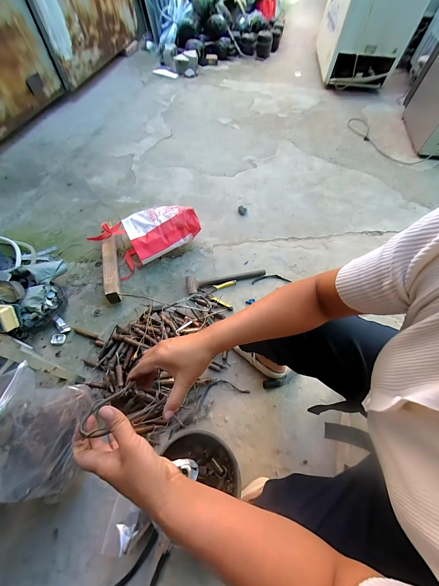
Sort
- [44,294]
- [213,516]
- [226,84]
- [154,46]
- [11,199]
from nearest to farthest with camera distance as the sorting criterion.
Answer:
[213,516] → [44,294] → [11,199] → [226,84] → [154,46]

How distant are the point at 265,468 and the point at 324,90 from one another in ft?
8.71

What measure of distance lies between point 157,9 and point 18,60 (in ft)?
4.20

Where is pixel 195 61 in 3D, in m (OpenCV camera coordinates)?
(-0.186, -1.823, 1.850)

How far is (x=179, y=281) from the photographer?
1.05 metres

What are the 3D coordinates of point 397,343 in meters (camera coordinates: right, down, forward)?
(0.193, 0.054, 0.254)

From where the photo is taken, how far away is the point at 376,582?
0.21m

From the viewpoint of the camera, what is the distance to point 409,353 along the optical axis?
23.7 centimetres

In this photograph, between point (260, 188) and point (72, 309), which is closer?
point (72, 309)

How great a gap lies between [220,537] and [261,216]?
1.27m

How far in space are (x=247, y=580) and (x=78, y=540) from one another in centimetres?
70.5

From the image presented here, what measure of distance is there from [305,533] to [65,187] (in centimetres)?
173.4

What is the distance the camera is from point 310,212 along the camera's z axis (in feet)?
4.41

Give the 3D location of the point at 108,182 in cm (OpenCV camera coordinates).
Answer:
(-68.1, -67.8, 144.1)

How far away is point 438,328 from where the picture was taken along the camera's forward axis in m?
0.20

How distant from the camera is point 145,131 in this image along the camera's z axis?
156.8cm

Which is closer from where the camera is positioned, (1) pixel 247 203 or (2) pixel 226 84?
(1) pixel 247 203

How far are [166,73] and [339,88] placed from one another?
4.594 ft

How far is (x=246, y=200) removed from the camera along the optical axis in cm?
138.2

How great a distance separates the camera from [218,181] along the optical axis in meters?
1.47

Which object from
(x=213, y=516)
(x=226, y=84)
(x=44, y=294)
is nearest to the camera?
(x=213, y=516)

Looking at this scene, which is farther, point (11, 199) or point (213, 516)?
point (11, 199)

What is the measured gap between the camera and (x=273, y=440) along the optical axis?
2.504 ft
